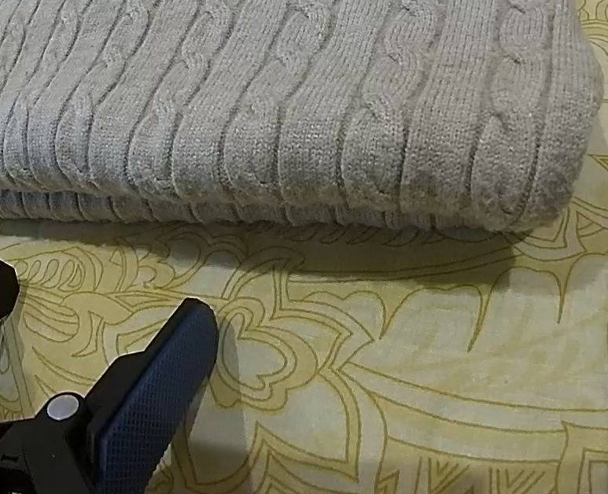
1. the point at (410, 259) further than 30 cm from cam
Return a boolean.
False
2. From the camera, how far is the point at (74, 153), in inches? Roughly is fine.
5 in.
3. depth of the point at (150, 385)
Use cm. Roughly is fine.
9 cm.
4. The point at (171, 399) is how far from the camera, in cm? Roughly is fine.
10 cm.
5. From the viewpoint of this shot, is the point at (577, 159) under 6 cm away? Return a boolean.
False
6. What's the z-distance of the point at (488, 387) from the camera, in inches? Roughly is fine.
4 in.
